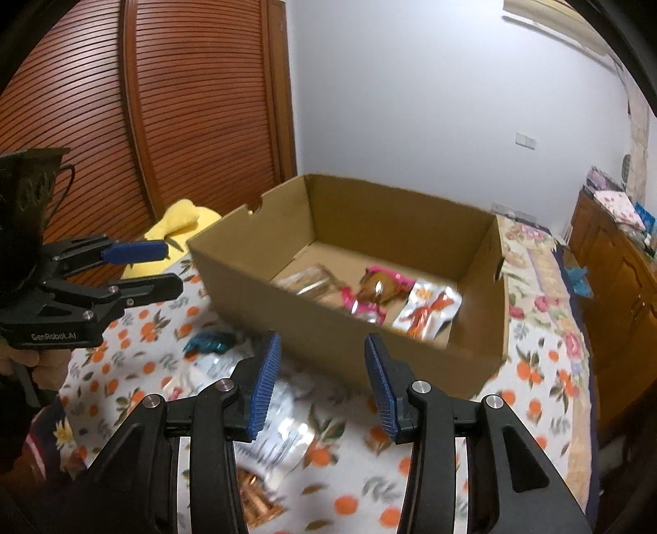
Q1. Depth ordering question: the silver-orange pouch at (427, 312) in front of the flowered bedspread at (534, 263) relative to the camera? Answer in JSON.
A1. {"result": true}

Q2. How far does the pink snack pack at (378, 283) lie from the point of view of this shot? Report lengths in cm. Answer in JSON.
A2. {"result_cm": 31.5}

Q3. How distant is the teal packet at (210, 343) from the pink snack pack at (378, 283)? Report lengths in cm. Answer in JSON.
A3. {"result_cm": 21.9}

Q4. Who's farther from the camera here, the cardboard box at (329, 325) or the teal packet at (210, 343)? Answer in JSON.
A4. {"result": "teal packet"}

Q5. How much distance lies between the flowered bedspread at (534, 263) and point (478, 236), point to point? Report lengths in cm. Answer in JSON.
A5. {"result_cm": 85.1}

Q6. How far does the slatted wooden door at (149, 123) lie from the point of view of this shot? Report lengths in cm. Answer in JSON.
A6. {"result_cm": 57.1}

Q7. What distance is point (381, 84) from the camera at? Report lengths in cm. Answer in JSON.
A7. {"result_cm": 149.7}

